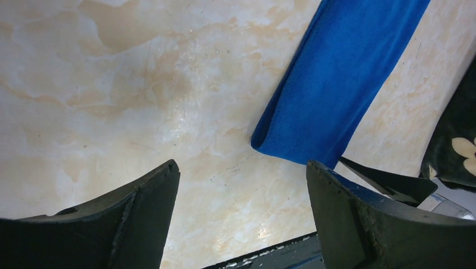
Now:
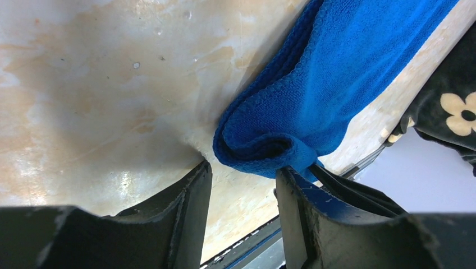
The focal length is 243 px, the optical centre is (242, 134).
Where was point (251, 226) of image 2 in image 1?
[277, 235]
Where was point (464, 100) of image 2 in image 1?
[473, 142]
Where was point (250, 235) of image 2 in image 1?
[275, 248]
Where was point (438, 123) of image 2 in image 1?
[457, 168]
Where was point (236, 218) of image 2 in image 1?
[263, 211]
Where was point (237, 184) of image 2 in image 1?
[264, 166]
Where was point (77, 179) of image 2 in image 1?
[182, 110]
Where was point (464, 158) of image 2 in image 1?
out of view
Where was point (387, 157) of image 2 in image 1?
hidden
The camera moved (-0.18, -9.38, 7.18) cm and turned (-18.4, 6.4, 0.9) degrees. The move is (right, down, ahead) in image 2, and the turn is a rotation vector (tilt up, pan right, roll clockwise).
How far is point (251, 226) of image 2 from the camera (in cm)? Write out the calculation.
Same point in image 1: (277, 235)
Lens distortion: small
Without the rotation = (277, 235) rotated by (18.4, -6.4, -0.9) degrees = (249, 151)
Parallax in y = 151 - 226 = -75 px
Pixels from centre = 151 - 134 = 17 px
Depth = (focal length * move down - pixels from centre * move ahead) / parallax = (243 * (-9.38) - 17 * 7.18) / (-75) = (-2279.34 - 122.06) / (-75) = -2401.4 / (-75) = 32.0 cm
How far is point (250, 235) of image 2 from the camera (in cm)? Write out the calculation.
Same point in image 1: (275, 248)
Lens distortion: small
Without the rotation = (275, 248) rotated by (18.4, -6.4, -0.9) degrees = (247, 162)
Parallax in y = 162 - 235 = -73 px
Pixels from centre = 162 - 134 = 28 px
Depth = (focal length * move down - pixels from centre * move ahead) / parallax = (243 * (-9.38) - 28 * 7.18) / (-73) = (-2279.34 - 201.04) / (-73) = -2480.38 / (-73) = 34.0 cm
